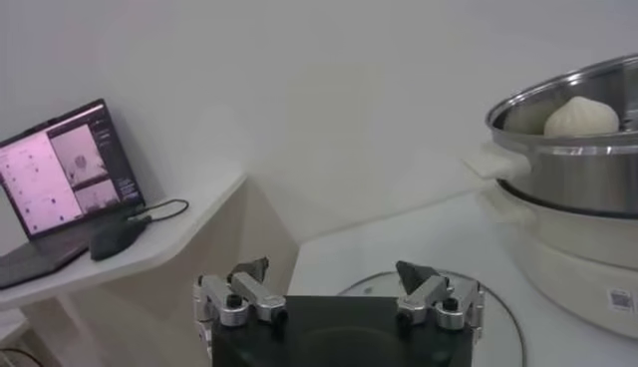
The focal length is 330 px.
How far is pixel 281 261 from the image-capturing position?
798 millimetres

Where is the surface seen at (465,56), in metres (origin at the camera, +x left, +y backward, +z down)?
(-0.280, -0.627, -0.254)

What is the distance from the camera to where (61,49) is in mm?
723

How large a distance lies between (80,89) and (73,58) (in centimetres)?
6.6

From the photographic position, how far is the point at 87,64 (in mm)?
726

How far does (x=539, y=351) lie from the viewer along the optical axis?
34.3 cm

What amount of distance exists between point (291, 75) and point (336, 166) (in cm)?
21.1

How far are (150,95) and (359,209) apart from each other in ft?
1.748

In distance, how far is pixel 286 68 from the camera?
2.213ft

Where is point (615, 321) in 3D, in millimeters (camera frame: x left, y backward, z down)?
(-290, -320, 130)

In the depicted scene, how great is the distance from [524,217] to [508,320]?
0.429ft

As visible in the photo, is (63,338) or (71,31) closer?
(71,31)

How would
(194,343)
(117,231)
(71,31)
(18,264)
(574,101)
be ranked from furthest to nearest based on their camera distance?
(194,343) > (71,31) > (18,264) > (117,231) > (574,101)

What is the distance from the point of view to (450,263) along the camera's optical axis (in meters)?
0.518

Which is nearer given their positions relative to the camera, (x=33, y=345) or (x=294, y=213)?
(x=294, y=213)

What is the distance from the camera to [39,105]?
0.769m

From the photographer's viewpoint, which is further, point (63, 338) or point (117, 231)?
point (63, 338)

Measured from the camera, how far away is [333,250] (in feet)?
2.238

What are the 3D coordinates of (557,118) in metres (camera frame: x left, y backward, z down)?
(-0.311, -0.424, -0.092)

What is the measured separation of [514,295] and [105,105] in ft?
2.749

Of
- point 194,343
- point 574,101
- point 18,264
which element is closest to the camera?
point 574,101

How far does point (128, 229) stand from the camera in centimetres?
53.4

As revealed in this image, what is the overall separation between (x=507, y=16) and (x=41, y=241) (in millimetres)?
1098
